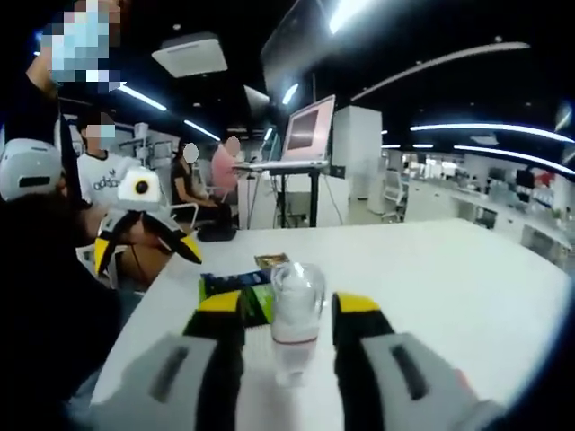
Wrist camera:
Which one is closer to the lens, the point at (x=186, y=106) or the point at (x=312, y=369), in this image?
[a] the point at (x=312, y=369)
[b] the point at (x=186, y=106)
[a]
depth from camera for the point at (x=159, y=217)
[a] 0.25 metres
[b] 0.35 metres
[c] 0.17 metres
[a]
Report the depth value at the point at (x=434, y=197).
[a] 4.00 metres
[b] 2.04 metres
[b]
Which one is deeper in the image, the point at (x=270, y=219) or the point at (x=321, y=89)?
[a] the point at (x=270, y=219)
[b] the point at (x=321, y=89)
[b]
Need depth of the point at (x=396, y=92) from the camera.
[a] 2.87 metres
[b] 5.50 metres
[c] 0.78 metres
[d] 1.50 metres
[a]
